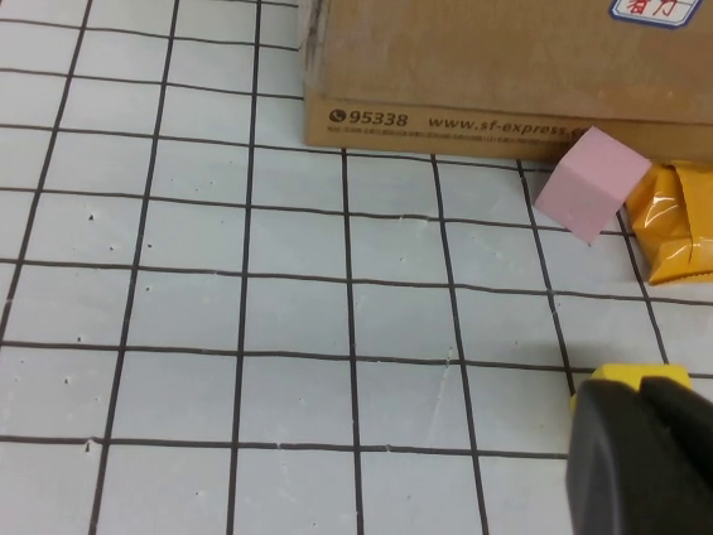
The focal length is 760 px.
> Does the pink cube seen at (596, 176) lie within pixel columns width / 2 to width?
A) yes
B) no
A
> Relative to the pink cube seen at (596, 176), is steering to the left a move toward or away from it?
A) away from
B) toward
A
